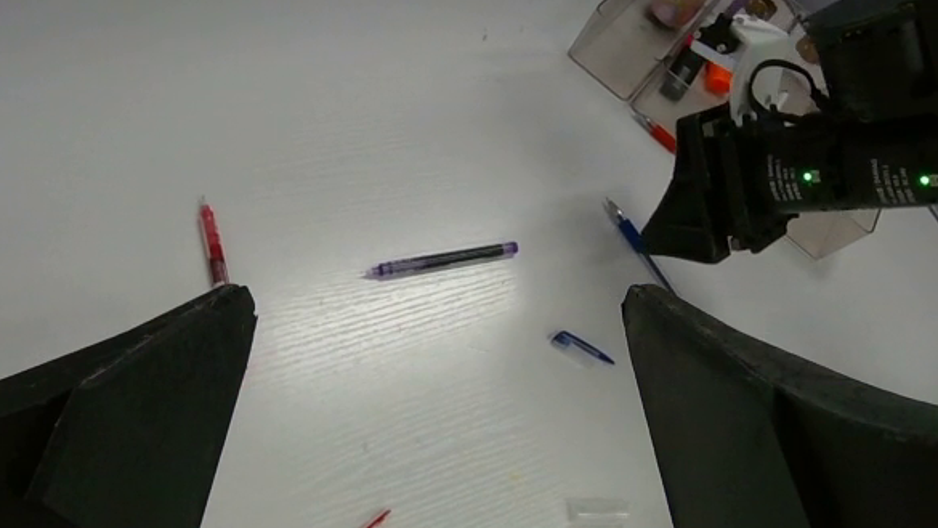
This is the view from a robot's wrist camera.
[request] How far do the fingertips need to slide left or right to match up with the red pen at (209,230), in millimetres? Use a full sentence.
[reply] I need to move sideways to line up with the red pen at (209,230), and the move is 159 mm left.
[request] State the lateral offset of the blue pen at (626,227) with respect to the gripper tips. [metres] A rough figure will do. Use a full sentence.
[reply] Measured sideways from the fingers, the position of the blue pen at (626,227) is 0.15 m right.
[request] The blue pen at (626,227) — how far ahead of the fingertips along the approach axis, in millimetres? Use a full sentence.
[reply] Only counting the approach direction, the blue pen at (626,227) is forward of the fingertip plane by 251 mm.
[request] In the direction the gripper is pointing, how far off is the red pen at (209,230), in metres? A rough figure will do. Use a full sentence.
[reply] The approach-axis offset between the TCP and the red pen at (209,230) is 0.18 m.
